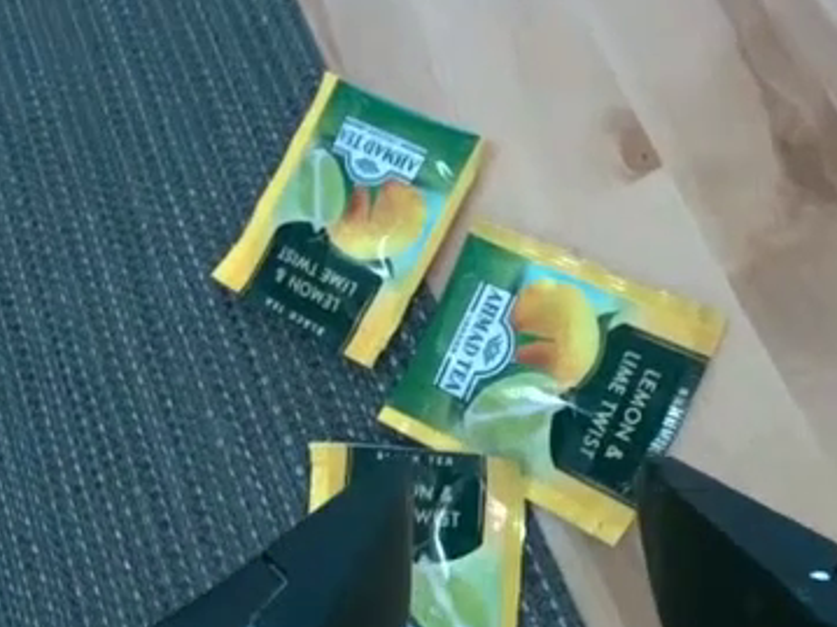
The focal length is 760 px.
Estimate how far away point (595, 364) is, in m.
0.202
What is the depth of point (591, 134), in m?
0.216
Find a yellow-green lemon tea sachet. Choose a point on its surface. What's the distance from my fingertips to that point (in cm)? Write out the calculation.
Where the fingertips would meet: pixel (543, 500), depth ≈ 10.9 cm
Yellow-green lemon tea sachet: pixel (558, 362), depth ≈ 20.6 cm
Forward = object depth − fingertip depth = 20.6 − 10.9 = 9.7 cm
Right of the fingertips ≈ 1.3 cm
Down from the fingertips ≈ -2.1 cm
Straight-line distance = √(forward² + right² + down²) = √(9.7² + 1.3² + (-2.1)²) = 10.0 cm
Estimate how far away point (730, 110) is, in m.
0.203
